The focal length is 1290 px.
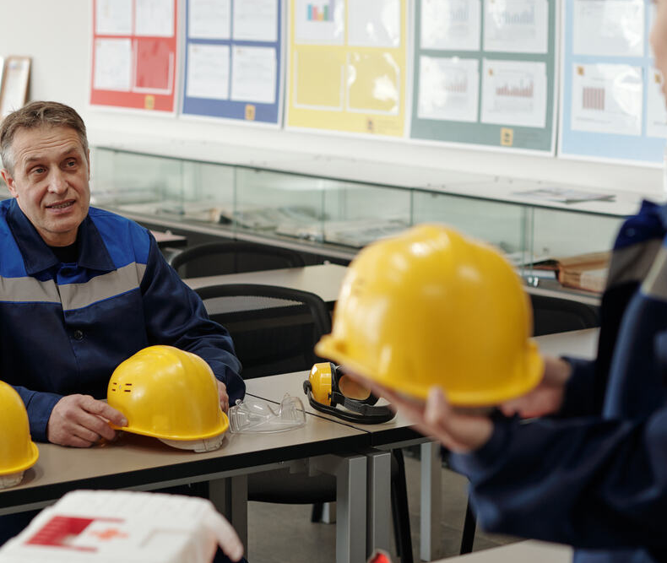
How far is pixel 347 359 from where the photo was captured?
1.13 metres

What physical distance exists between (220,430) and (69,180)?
677mm

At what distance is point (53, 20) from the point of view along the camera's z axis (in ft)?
25.5

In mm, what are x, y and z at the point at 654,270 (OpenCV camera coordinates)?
(282, -10, 1145)

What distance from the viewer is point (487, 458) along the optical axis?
3.56 feet

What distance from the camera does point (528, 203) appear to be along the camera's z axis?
13.9 ft

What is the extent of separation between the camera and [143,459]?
2.34 meters

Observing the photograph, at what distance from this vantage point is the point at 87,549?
4.05 ft

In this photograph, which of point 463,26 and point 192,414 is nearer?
point 192,414

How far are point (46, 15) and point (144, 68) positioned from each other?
3.71ft

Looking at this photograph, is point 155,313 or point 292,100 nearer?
point 155,313

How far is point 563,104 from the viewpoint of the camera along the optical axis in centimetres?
510

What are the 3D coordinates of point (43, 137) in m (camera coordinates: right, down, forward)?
(-0.63, -0.31, 2.78)

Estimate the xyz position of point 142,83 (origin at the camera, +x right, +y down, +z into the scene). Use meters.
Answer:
(-1.05, -1.09, 7.09)

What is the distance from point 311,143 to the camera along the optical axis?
6.19 meters

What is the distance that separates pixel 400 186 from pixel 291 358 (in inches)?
38.2

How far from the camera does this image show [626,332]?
1163mm

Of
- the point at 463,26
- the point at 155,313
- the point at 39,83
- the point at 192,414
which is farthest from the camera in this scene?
the point at 39,83

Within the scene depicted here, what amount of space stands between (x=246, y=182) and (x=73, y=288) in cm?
259

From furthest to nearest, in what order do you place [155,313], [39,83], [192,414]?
[39,83] → [155,313] → [192,414]

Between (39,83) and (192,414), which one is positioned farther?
(39,83)

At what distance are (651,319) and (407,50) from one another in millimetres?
4680

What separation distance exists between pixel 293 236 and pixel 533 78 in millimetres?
1151
